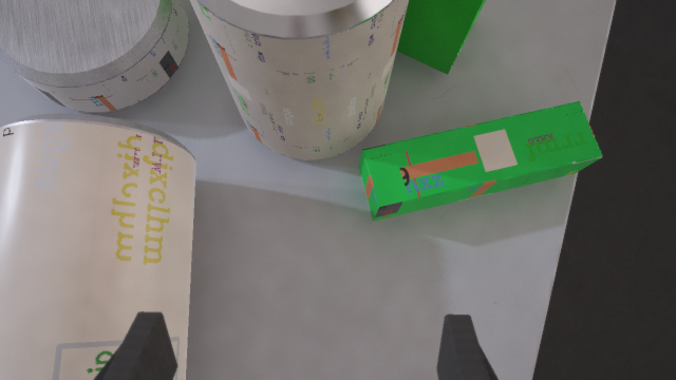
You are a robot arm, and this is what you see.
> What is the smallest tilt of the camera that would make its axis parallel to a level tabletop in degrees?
74
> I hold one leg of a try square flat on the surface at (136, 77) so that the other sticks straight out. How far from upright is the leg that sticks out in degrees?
90
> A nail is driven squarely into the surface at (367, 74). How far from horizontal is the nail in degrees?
0
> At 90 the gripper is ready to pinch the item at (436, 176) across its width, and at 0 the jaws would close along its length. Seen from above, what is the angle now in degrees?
14
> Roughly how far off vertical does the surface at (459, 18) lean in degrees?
0
